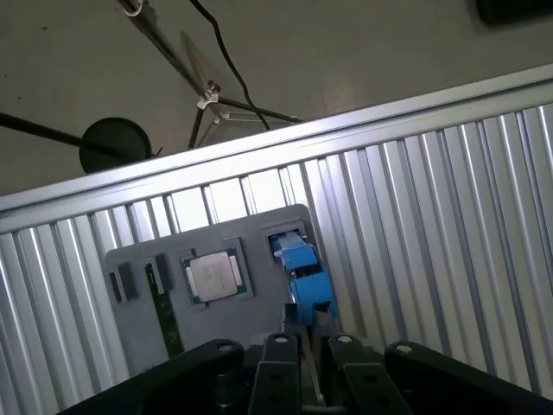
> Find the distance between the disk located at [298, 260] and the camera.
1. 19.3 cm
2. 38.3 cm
1. 19.3 cm
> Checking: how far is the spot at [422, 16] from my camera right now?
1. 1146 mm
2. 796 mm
1. 1146 mm
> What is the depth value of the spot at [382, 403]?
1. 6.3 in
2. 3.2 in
2. 3.2 in
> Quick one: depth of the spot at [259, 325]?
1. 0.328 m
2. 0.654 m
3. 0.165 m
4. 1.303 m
1. 0.328 m
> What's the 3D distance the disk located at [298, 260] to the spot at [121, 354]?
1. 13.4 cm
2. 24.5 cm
2. 24.5 cm
